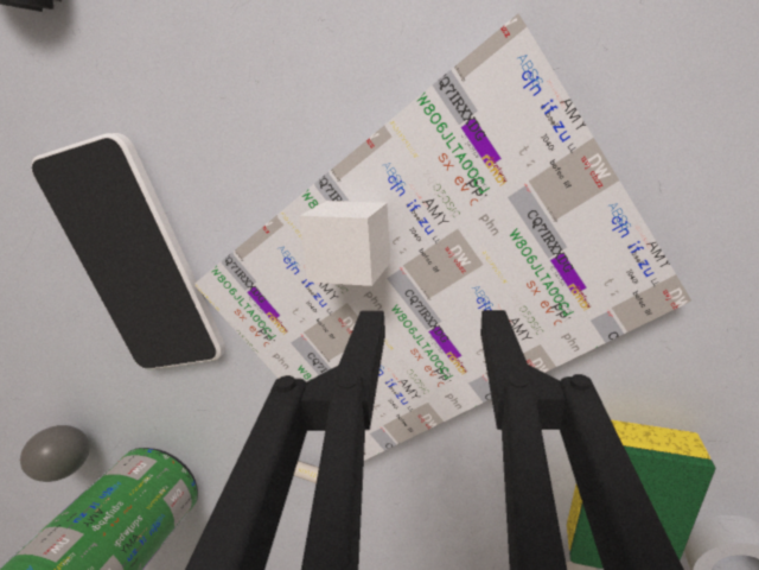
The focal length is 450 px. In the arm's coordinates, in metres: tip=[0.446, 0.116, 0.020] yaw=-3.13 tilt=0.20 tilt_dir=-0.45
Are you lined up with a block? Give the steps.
Block: at (345, 242)
Where the gripper would land: (463, 244)
Offset right in the image ≈ -0.050 m
Offset up in the image ≈ 0.008 m
Image right, in the arm's axes = (cos(yaw), sin(yaw)) = (cos(-3.13), sin(-3.13)) = (-1.000, -0.012)
Image up, in the arm's axes = (-sin(yaw), cos(yaw)) = (0.012, -1.000)
Move = offset right × image right + offset up × image up = -0.050 × (-1.000, -0.012) + 0.008 × (0.012, -1.000) = (0.050, -0.007) m
New position = tip + move = (0.446, 0.116) + (0.050, -0.007) = (0.496, 0.109) m
Distance to move = √(0.050² + (-0.007)²) = 0.050 m
Lined up (within 0.02 m)? 0.050 ≥ 0.02, so no
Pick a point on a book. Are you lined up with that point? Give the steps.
Book: at (459, 245)
Where the gripper would land: (463, 244)
Offset right in the image ≈ -0.002 m
Offset up in the image ≈ -0.001 m
Image right, in the arm's axes = (cos(yaw), sin(yaw)) = (cos(-3.13), sin(-3.13)) = (-1.000, -0.012)
Image up, in the arm's axes = (-sin(yaw), cos(yaw)) = (0.012, -1.000)
Move = offset right × image right + offset up × image up = -0.002 × (-1.000, -0.012) + (-0.001) × (0.012, -1.000) = (0.002, 0.001) m
New position = tip + move = (0.446, 0.116) + (0.002, 0.001) = (0.448, 0.117) m
Distance to move = √(0.002² + 0.001²) = 0.002 m
Lined up (within 0.02 m)? 0.002 < 0.02, so yes
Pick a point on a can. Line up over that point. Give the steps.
Can: at (115, 518)
Where the gripper would land: (463, 244)
Offset right in the image ≈ -0.215 m
Offset up in the image ≈ -0.183 m
Image right, in the arm's axes = (cos(yaw), sin(yaw)) = (cos(-3.13), sin(-3.13)) = (-1.000, -0.012)
Image up, in the arm's axes = (-sin(yaw), cos(yaw)) = (0.012, -1.000)
Move = offset right × image right + offset up × image up = -0.215 × (-1.000, -0.012) + (-0.183) × (0.012, -1.000) = (0.213, 0.186) m
New position = tip + move = (0.446, 0.116) + (0.213, 0.186) = (0.659, 0.302) m
Distance to move = √(0.213² + 0.186²) = 0.283 m
Lined up already (within 0.02 m)? 0.283 ≥ 0.02, so no
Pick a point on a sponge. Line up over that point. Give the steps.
Sponge: at (665, 480)
Where the gripper would land: (463, 244)
Offset right in the image ≈ 0.114 m
Offset up in the image ≈ -0.121 m
Image right, in the arm's axes = (cos(yaw), sin(yaw)) = (cos(-3.13), sin(-3.13)) = (-1.000, -0.012)
Image up, in the arm's axes = (-sin(yaw), cos(yaw)) = (0.012, -1.000)
Move = offset right × image right + offset up × image up = 0.114 × (-1.000, -0.012) + (-0.121) × (0.012, -1.000) = (-0.115, 0.120) m
New position = tip + move = (0.446, 0.116) + (-0.115, 0.120) = (0.331, 0.236) m
Distance to move = √((-0.115)² + 0.120²) = 0.166 m
Lined up already (within 0.02 m)? 0.166 ≥ 0.02, so no
